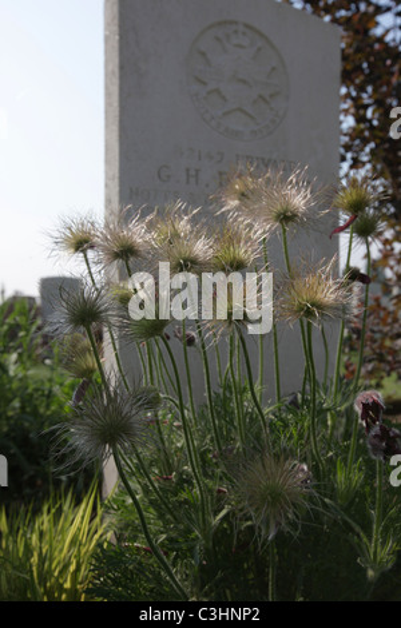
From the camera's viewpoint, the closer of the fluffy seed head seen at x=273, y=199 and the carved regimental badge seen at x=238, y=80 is the fluffy seed head.
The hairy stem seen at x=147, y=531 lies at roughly 64cm from the camera.
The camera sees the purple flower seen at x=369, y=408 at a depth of 66cm.
